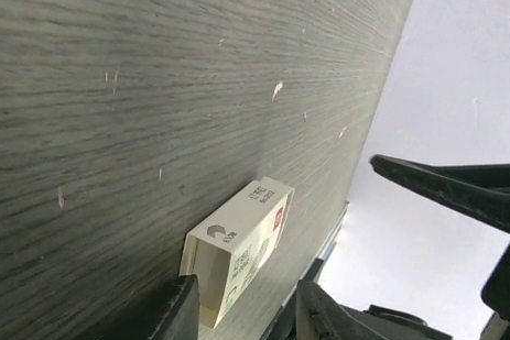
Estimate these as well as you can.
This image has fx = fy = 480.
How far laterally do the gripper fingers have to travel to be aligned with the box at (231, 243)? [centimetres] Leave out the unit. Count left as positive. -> +0.3
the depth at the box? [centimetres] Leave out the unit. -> 14.5
